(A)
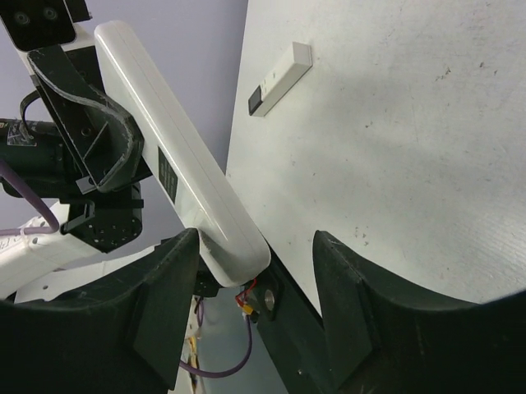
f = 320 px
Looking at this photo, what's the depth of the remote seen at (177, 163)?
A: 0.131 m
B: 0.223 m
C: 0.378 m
A

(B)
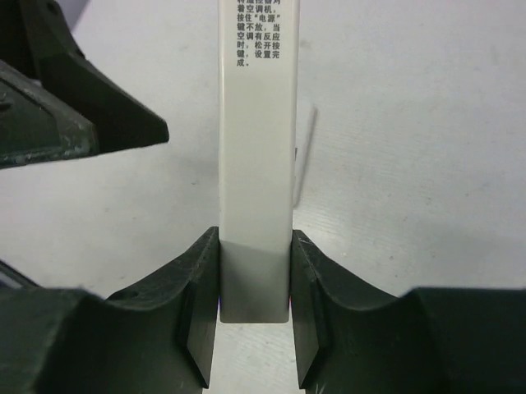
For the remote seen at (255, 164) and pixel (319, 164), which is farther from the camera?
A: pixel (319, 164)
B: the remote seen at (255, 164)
A

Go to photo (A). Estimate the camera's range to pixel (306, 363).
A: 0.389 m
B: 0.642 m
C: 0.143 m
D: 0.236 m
A

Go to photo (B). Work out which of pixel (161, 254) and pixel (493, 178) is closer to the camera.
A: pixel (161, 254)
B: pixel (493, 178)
B

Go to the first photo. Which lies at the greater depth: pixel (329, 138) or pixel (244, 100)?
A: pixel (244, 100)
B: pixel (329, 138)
A

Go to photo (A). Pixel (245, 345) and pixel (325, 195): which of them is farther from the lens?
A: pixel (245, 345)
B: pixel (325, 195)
A

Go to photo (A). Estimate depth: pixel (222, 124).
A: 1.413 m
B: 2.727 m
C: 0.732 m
C

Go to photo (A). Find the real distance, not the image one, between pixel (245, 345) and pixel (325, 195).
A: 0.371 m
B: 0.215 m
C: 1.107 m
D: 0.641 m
A

